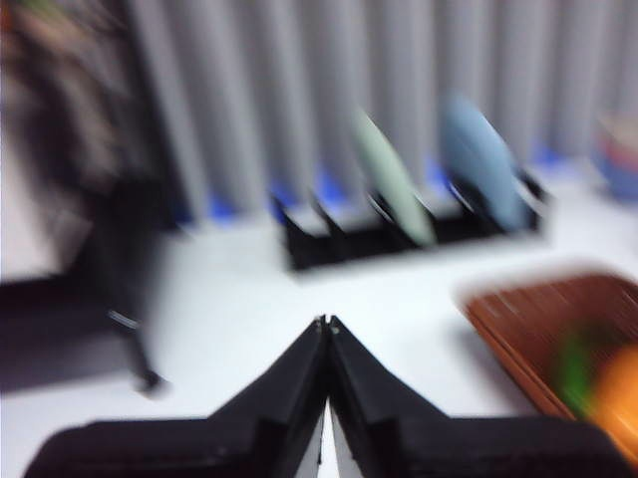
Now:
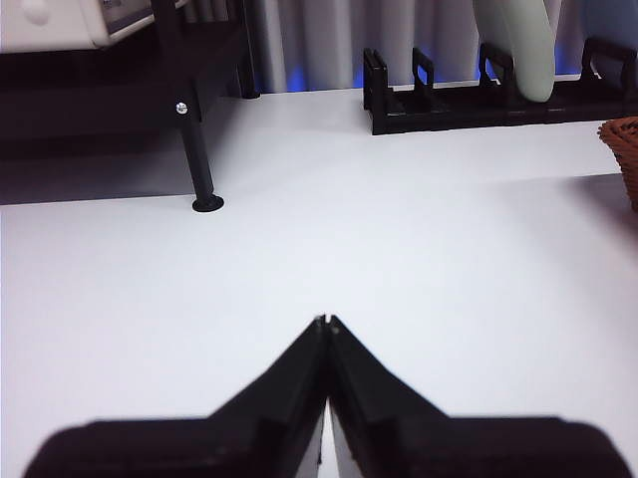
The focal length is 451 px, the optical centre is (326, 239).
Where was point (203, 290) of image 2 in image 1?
out of view
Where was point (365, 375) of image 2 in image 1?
on the gripper
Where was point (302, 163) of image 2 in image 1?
[230, 320]
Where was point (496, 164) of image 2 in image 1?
[391, 310]
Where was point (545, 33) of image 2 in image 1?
[417, 198]
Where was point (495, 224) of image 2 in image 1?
hidden
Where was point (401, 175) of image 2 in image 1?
hidden
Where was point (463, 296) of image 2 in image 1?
hidden
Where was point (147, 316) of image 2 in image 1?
out of view
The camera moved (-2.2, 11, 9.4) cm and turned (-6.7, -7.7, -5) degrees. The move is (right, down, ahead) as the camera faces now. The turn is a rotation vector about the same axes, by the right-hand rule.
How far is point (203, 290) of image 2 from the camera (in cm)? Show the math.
Match in image 1: out of view, so can't triangulate
Depth ≈ 31.4 cm
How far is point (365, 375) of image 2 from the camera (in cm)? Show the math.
Match in image 1: it moves with the camera, so can't triangulate
Depth ≈ 9.3 cm
